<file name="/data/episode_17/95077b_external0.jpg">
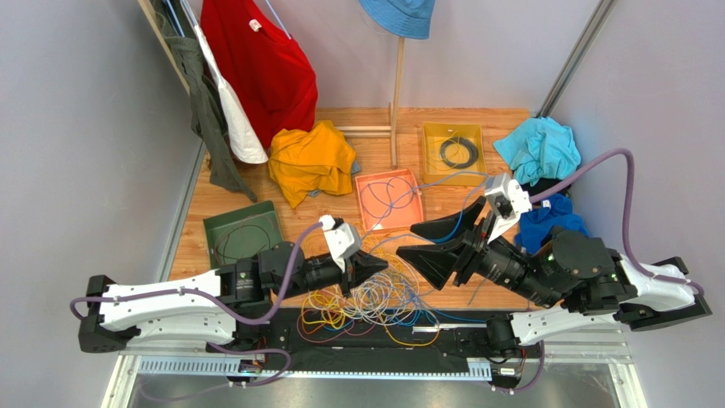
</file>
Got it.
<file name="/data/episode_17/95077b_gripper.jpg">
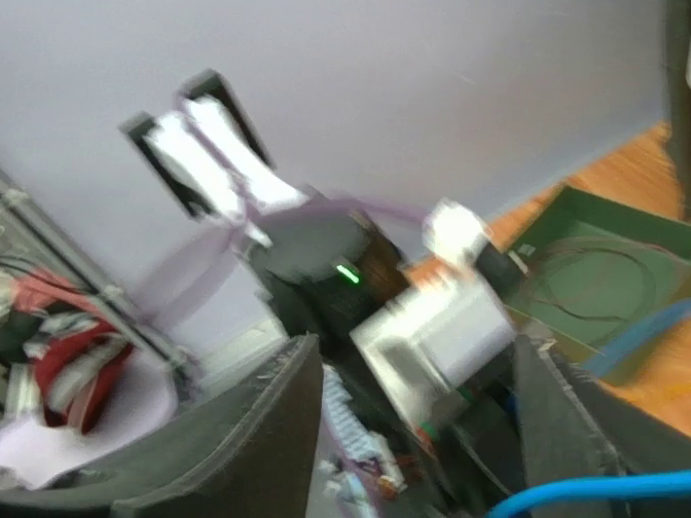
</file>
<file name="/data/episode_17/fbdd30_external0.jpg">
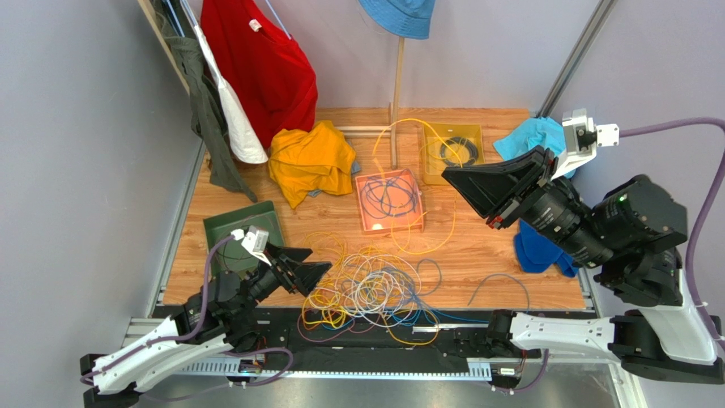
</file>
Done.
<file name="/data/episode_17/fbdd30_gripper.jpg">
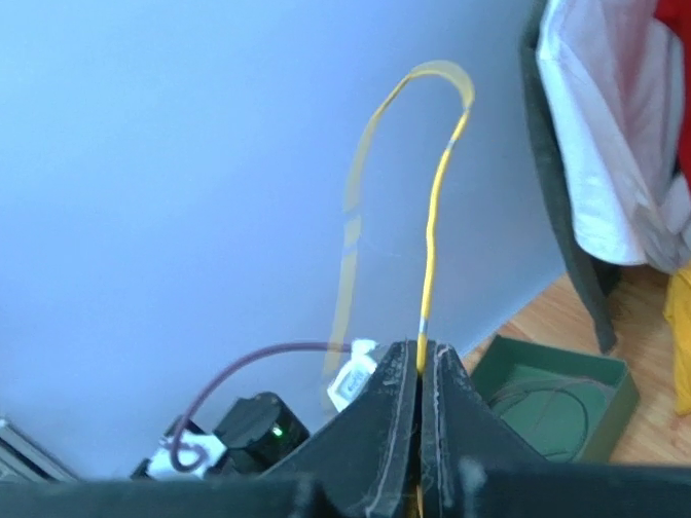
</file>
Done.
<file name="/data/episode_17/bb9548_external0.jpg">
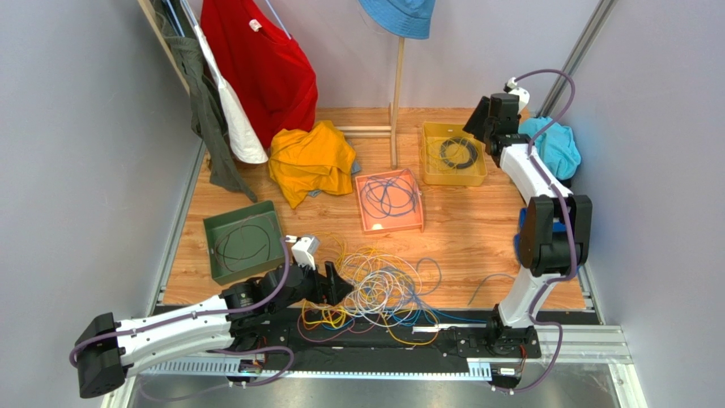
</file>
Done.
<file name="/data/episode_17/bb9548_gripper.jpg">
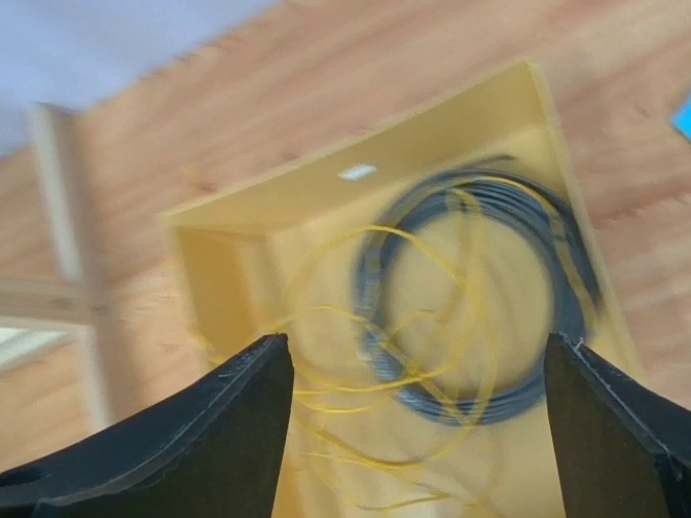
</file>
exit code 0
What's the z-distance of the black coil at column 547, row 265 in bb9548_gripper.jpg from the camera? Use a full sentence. From the lens, the black coil at column 547, row 265 in bb9548_gripper.jpg is about 30.2 centimeters away.
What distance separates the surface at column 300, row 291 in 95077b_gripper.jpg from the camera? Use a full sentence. The distance between the lens and the surface at column 300, row 291 in 95077b_gripper.jpg is 32.3 centimeters.
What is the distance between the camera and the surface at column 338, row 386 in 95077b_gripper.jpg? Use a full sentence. The picture puts the surface at column 338, row 386 in 95077b_gripper.jpg at a depth of 79.1 centimeters.
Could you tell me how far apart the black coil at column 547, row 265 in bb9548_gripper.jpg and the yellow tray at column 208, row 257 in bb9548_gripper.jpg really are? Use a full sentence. Between the black coil at column 547, row 265 in bb9548_gripper.jpg and the yellow tray at column 208, row 257 in bb9548_gripper.jpg, the distance is 16.5 centimeters.
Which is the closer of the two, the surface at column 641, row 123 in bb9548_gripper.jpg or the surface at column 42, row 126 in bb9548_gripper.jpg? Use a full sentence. Looking at the surface at column 641, row 123 in bb9548_gripper.jpg and the surface at column 42, row 126 in bb9548_gripper.jpg, what sits nearer the lens is the surface at column 641, row 123 in bb9548_gripper.jpg.
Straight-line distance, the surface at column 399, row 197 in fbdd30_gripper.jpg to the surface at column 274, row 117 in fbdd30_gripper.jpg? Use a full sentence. Going straight from the surface at column 399, row 197 in fbdd30_gripper.jpg to the surface at column 274, row 117 in fbdd30_gripper.jpg covers 20.7 centimeters.
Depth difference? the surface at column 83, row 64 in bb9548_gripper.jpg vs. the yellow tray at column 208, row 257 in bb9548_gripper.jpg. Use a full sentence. The camera's distance to the surface at column 83, row 64 in bb9548_gripper.jpg is greater than its distance to the yellow tray at column 208, row 257 in bb9548_gripper.jpg by 6.9 centimeters.
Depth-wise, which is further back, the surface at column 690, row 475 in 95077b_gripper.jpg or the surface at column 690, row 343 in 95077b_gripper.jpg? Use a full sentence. Between the surface at column 690, row 475 in 95077b_gripper.jpg and the surface at column 690, row 343 in 95077b_gripper.jpg, the one lying at greater depth is the surface at column 690, row 343 in 95077b_gripper.jpg.
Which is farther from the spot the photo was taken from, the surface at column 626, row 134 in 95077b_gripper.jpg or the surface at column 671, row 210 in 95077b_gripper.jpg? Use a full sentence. Of the surface at column 626, row 134 in 95077b_gripper.jpg and the surface at column 671, row 210 in 95077b_gripper.jpg, the more distant from the viewpoint is the surface at column 626, row 134 in 95077b_gripper.jpg.
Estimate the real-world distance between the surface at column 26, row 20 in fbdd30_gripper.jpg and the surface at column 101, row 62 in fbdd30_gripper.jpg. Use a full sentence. Between the surface at column 26, row 20 in fbdd30_gripper.jpg and the surface at column 101, row 62 in fbdd30_gripper.jpg, the distance is 7.8 centimeters.
